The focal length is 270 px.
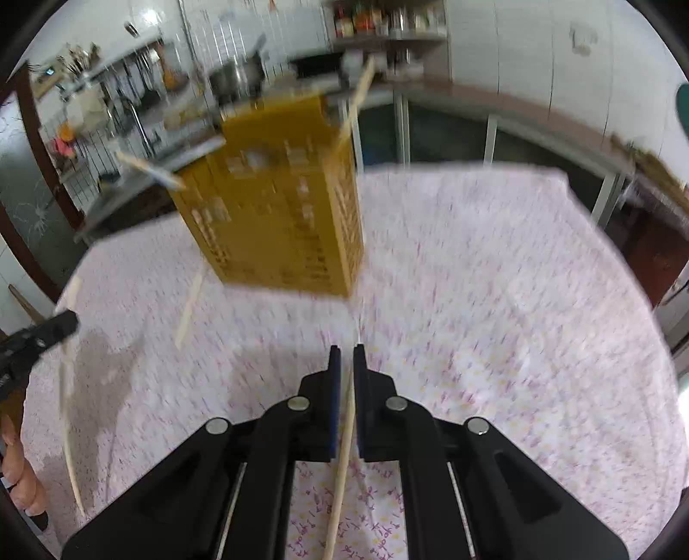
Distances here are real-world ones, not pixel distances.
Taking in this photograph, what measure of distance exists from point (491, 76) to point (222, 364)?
173.7 cm

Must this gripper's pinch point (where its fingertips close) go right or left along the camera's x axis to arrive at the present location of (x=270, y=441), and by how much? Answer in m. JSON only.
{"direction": "left", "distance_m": 0.022}

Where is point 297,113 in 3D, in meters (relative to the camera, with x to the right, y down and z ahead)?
(-0.040, -0.143, 0.189)

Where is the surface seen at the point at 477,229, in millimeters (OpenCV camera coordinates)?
(153, -61, 275)

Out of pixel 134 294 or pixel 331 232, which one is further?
pixel 134 294

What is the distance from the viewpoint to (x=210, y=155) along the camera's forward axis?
0.227m

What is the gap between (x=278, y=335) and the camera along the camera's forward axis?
8.92 inches

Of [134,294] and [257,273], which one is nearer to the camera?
[257,273]

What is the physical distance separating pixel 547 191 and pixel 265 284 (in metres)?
0.430

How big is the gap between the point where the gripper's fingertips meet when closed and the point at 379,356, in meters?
0.078

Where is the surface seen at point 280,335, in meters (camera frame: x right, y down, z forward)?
(-0.058, 0.046, 0.227)

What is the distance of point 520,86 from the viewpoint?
88.4 cm

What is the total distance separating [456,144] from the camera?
0.999 m

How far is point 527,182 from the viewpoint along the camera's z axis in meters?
0.332

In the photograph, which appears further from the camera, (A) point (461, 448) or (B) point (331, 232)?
(B) point (331, 232)

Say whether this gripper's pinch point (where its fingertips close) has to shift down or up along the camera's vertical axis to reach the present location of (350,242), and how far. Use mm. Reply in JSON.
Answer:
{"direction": "up", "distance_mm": 71}

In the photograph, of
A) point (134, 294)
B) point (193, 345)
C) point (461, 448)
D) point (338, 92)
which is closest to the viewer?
point (461, 448)

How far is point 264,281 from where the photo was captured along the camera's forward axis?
0.825 feet

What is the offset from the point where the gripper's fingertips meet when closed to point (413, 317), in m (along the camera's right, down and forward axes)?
(0.057, -0.008, 0.088)

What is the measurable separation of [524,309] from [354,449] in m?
0.185

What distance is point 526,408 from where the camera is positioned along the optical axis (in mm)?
147

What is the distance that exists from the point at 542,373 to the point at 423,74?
189.1 cm

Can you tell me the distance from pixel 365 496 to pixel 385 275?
0.635ft

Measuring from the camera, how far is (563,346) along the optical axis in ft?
0.551

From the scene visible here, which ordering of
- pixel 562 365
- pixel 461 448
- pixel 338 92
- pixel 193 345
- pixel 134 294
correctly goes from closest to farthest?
1. pixel 461 448
2. pixel 562 365
3. pixel 193 345
4. pixel 134 294
5. pixel 338 92

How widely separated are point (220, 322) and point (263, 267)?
75mm

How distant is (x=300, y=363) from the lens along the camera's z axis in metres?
0.206
